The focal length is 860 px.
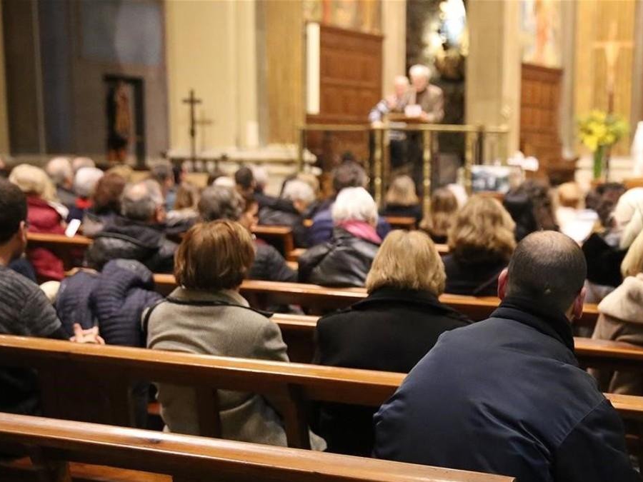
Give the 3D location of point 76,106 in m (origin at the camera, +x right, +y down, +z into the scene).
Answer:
(-4.65, -2.55, 16.37)

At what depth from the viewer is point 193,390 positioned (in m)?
2.95

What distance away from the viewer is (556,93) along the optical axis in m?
15.5

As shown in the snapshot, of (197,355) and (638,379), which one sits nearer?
(197,355)

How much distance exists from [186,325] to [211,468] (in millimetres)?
1166

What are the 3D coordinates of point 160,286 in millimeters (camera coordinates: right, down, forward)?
(-784, 222, 4192)

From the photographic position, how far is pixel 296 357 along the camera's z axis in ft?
12.0

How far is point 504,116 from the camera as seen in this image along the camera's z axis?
13432mm

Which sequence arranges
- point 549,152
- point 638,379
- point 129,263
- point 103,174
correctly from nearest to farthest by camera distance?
1. point 638,379
2. point 129,263
3. point 103,174
4. point 549,152

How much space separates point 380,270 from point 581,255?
939mm

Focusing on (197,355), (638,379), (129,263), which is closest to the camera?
(197,355)

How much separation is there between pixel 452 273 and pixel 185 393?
1.65 meters

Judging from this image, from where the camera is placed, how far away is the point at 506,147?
13095mm

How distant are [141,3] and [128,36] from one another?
2.60ft

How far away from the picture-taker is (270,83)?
1154cm

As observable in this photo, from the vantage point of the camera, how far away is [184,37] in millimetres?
11304

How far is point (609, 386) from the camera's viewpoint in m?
3.32

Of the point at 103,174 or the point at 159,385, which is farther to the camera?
the point at 103,174

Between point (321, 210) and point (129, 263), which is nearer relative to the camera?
point (129, 263)

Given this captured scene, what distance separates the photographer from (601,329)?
322cm

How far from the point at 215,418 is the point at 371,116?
7896 millimetres

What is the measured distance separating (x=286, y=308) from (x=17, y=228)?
1769mm

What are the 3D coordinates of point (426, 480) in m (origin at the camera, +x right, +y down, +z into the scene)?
(0.20, 0.45, 1.64)
